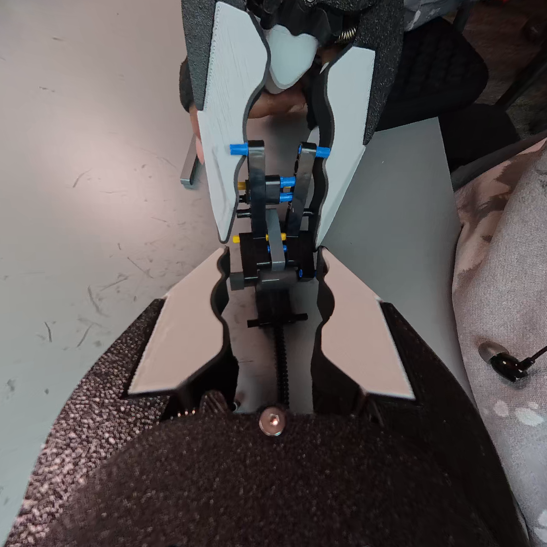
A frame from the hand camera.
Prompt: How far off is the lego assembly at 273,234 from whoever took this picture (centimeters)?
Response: I'd estimate 14 cm.

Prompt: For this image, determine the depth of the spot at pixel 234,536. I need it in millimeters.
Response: 37 mm.

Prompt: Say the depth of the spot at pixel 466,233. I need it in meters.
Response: 0.17 m, roughly.

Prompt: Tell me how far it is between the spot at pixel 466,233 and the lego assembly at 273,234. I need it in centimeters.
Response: I get 15 cm.

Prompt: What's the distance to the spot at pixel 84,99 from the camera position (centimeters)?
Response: About 22 cm from the camera.

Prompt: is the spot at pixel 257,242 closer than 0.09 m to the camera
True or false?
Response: false

